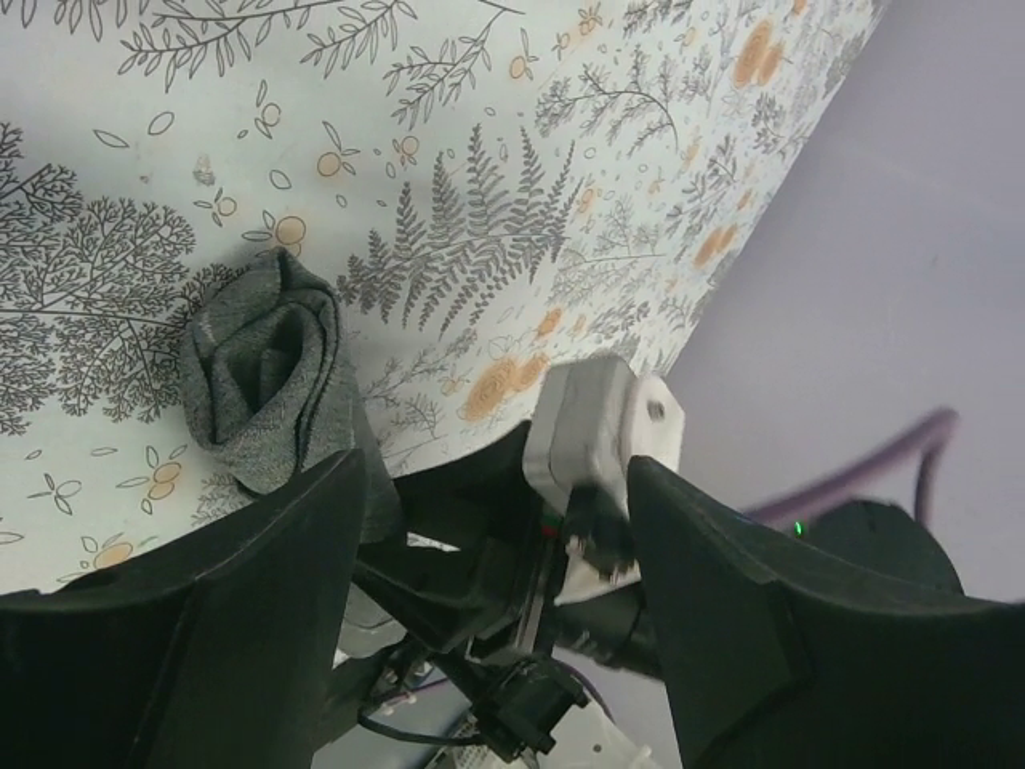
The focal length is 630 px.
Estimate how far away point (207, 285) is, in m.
0.19
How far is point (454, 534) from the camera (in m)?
0.27
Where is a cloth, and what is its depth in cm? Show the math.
Location: (273, 401)
Edges: (192, 434), (356, 386)
Apparent size = sqrt((356 - 192)^2 + (434 - 386)^2) = 171 px
Real size: about 5.5 cm
Distance = focal length * real size / apparent size = 630 * 5.5 / 171 = 20.3 cm
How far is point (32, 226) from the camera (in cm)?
14.3
